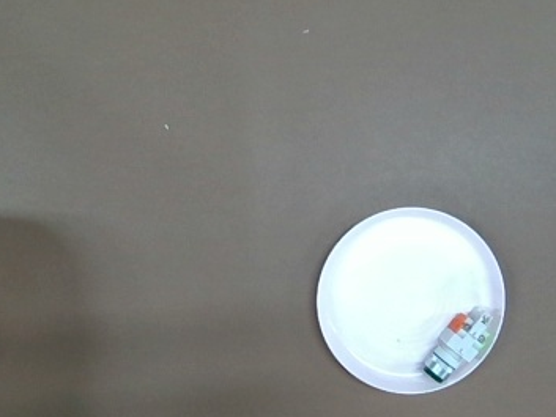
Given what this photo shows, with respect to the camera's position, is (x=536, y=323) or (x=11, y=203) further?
(x=11, y=203)

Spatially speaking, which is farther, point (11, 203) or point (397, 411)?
point (11, 203)

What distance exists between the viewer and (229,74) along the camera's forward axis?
2.049 feet

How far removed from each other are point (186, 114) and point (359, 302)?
25.6cm

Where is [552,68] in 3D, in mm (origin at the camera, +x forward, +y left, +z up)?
(600, -270, 137)

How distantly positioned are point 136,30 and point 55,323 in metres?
0.306

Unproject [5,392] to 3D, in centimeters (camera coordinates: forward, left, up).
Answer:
(62.9, 28.3, -19.2)

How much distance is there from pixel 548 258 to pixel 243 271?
30.7cm

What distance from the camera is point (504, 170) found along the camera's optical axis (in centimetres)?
60.0

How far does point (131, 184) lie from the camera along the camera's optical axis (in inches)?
24.71

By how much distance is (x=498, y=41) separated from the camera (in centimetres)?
60.5

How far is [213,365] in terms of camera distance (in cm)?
61.4

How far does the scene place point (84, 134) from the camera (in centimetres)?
63.4

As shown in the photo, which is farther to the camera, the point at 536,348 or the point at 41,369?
the point at 41,369

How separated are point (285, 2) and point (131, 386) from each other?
0.416 metres

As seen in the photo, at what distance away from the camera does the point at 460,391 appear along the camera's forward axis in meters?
0.594

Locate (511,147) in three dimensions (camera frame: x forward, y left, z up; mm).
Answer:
(600, -231, 60)

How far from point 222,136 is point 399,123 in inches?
6.90

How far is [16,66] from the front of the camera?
2.104ft

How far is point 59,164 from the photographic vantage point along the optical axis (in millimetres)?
634

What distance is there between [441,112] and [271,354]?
11.64 inches
